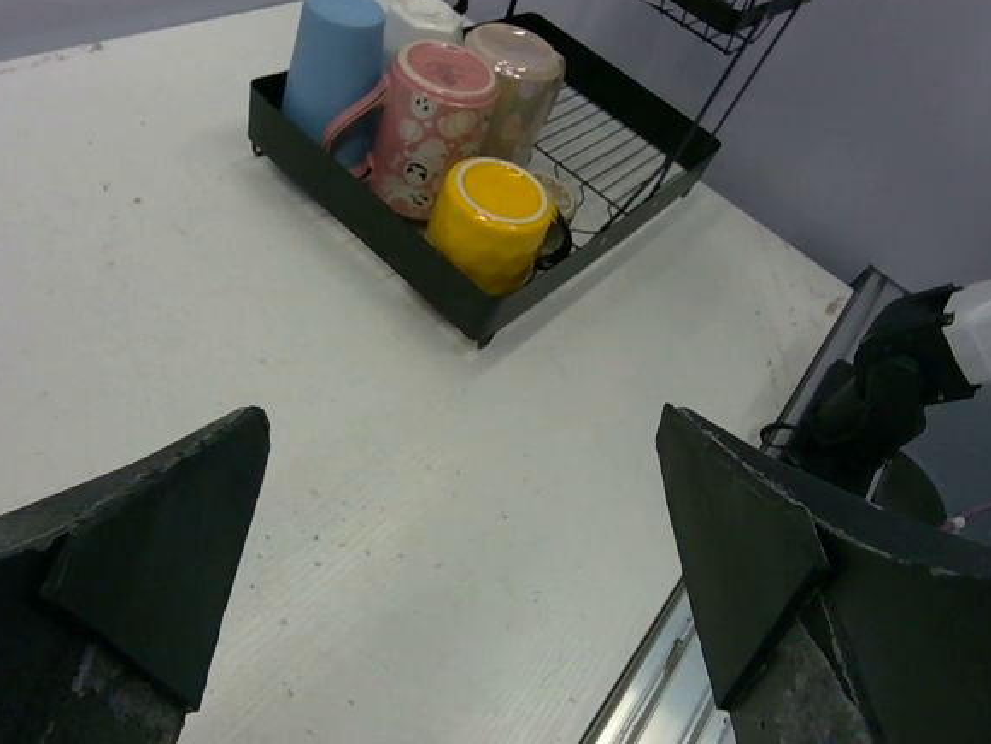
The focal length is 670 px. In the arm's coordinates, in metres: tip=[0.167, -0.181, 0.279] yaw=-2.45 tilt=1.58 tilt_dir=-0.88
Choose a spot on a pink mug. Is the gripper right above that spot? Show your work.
Pink mug: pixel (438, 93)
Spot straight below the gripper: (329, 726)
Gap right in the picture ≈ 0.003 m
Gap up in the picture ≈ 0.370 m
Picture right, in the arm's axes = (cos(yaw), sin(yaw)) = (cos(-2.45), sin(-2.45)) = (-0.770, -0.638)
Picture up, in the arm's axes = (-sin(yaw), cos(yaw)) = (0.638, -0.770)
Move = gap right · picture right + gap up · picture up = 0.003 · (-0.770, -0.638) + 0.370 · (0.638, -0.770) = (0.234, -0.287) m
Target = tip + move = (0.167, -0.181) + (0.234, -0.287) = (0.401, -0.468) m
Length of the move = √(0.234² + (-0.287)²) = 0.370 m
Lined up (within 0.02 m)? 0.370 ≥ 0.02, so no
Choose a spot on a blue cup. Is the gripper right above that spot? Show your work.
Blue cup: pixel (335, 69)
Spot straight below the gripper: (329, 726)
Gap right in the picture ≈ -0.074 m
Gap up in the picture ≈ 0.405 m
Picture right, in the arm's axes = (cos(yaw), sin(yaw)) = (cos(-2.45), sin(-2.45)) = (-0.770, -0.638)
Picture up, in the arm's axes = (-sin(yaw), cos(yaw)) = (0.638, -0.770)
Move = gap right · picture right + gap up · picture up = -0.074 · (-0.770, -0.638) + 0.405 · (0.638, -0.770) = (0.315, -0.265) m
Target = tip + move = (0.167, -0.181) + (0.315, -0.265) = (0.482, -0.446) m
Length of the move = √(0.315² + (-0.265)²) = 0.412 m
Lined up (within 0.02 m)? 0.412 ≥ 0.02, so no
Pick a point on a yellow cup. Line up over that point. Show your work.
Yellow cup: pixel (491, 218)
Spot straight below the gripper: (329, 726)
Gap right in the picture ≈ 0.053 m
Gap up in the picture ≈ 0.290 m
Picture right, in the arm's axes = (cos(yaw), sin(yaw)) = (cos(-2.45), sin(-2.45)) = (-0.770, -0.638)
Picture up, in the arm's axes = (-sin(yaw), cos(yaw)) = (0.638, -0.770)
Move = gap right · picture right + gap up · picture up = 0.053 · (-0.770, -0.638) + 0.290 · (0.638, -0.770) = (0.144, -0.257) m
Target = tip + move = (0.167, -0.181) + (0.144, -0.257) = (0.311, -0.438) m
Length of the move = √(0.144² + (-0.257)²) = 0.295 m
Lined up already (within 0.02 m)? 0.295 ≥ 0.02, so no
